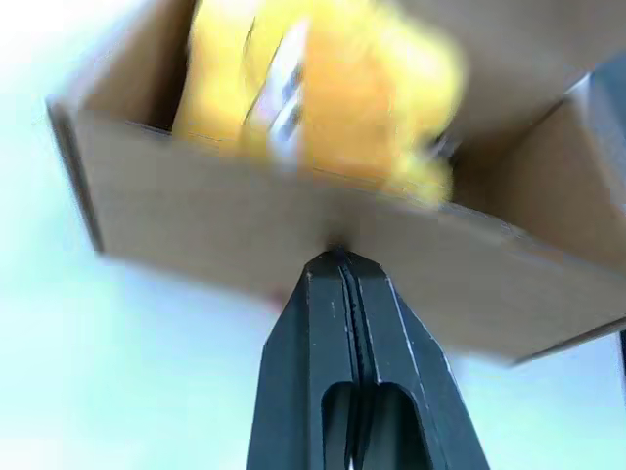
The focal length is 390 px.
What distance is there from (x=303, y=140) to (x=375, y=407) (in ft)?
0.239

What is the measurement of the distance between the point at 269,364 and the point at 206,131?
8.1 cm

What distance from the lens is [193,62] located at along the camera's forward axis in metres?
0.127

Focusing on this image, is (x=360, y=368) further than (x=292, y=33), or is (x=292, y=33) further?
(x=292, y=33)

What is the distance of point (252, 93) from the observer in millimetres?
119

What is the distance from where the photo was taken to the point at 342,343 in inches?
2.48

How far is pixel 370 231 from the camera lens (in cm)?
9.7

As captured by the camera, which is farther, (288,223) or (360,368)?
(288,223)

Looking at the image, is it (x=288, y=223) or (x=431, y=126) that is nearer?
(x=288, y=223)

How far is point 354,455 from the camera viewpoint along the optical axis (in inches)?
2.58

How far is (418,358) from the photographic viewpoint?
0.207 ft

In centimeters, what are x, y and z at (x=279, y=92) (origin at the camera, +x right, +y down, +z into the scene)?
(-1.0, -4.3, 11.4)

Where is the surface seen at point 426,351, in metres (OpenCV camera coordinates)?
(0.019, 0.019, 0.065)

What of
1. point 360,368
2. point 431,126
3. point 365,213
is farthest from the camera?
point 431,126

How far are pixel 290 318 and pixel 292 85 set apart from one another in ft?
0.237

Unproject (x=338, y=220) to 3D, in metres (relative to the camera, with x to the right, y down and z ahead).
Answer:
(0.006, -0.004, 0.096)

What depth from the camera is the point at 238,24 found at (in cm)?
12.5

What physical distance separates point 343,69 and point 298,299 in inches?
2.91

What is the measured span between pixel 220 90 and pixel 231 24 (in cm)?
2.4

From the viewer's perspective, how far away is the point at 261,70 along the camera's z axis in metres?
0.119

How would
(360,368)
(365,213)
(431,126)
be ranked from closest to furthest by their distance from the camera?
(360,368)
(365,213)
(431,126)

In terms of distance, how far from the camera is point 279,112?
0.371 ft

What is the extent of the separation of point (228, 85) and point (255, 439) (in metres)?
0.103
